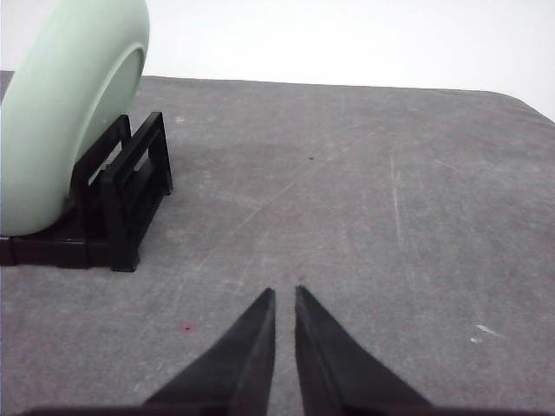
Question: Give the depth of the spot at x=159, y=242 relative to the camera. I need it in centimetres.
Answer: 31.5 cm.

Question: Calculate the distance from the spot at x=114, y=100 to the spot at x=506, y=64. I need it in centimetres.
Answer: 63.4 cm.

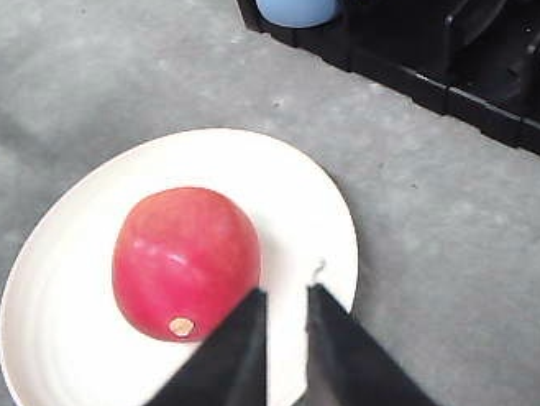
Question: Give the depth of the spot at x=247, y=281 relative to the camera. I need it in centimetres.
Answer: 37.6 cm.

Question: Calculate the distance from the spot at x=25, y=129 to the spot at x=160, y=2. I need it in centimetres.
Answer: 14.9 cm.

